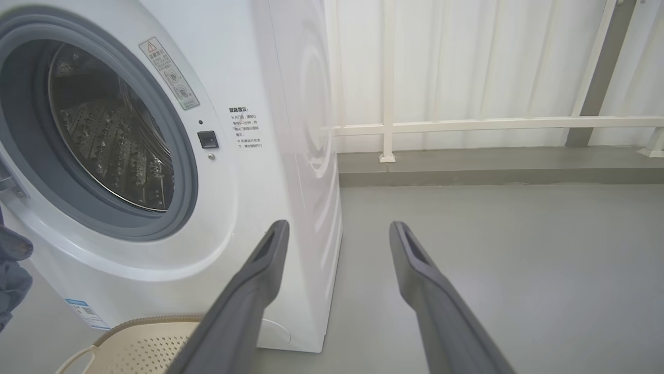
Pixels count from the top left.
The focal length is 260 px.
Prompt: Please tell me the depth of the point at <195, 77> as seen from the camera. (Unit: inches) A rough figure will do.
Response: Approx. 11in

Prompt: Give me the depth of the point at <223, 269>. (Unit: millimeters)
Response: Approx. 413mm

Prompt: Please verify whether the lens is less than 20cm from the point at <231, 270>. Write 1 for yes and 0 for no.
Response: 0

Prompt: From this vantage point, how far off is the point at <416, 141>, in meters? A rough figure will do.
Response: Approx. 1.29m

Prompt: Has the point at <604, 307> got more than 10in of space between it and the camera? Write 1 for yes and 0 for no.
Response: 1

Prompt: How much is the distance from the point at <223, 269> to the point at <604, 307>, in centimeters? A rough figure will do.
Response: Approx. 83cm

